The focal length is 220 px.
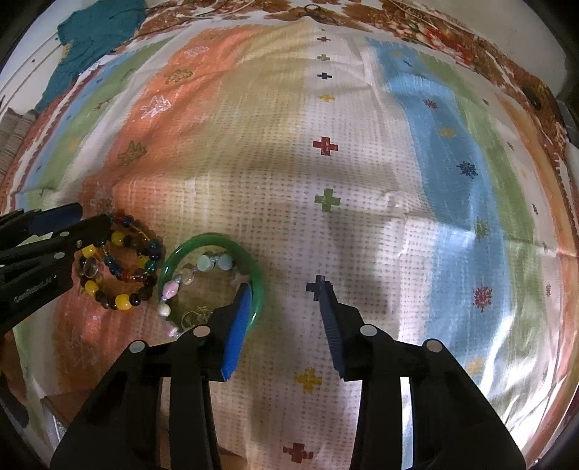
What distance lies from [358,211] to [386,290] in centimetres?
5.4

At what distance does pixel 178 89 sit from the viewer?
0.20 meters

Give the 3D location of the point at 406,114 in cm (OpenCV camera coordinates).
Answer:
(12.5, -13.0, 18.6)

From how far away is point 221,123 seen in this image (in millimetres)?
175

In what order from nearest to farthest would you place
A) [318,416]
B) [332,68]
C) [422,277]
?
[318,416] → [422,277] → [332,68]

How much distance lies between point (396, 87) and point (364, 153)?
14.2 centimetres

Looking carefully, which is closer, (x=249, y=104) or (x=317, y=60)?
(x=249, y=104)

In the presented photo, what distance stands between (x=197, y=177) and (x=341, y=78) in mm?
194

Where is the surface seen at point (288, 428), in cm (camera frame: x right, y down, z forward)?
(0.0, 12.0, 10.0)

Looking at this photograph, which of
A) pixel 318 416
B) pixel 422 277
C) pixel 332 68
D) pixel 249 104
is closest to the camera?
pixel 318 416

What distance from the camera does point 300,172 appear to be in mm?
150

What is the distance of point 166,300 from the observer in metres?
0.12

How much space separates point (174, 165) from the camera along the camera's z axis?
15.5 cm

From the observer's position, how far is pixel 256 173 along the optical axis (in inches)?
5.71

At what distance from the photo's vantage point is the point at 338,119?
0.17 m

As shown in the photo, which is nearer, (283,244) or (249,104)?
(283,244)

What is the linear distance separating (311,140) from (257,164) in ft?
0.16

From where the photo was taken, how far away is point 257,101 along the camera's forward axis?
18.4 centimetres

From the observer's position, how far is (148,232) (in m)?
0.15

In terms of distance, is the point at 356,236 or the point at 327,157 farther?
the point at 327,157

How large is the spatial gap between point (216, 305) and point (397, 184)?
15.3cm

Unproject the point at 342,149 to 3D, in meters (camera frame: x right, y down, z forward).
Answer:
(0.042, -0.069, 0.164)

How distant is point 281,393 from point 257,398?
1.7 cm
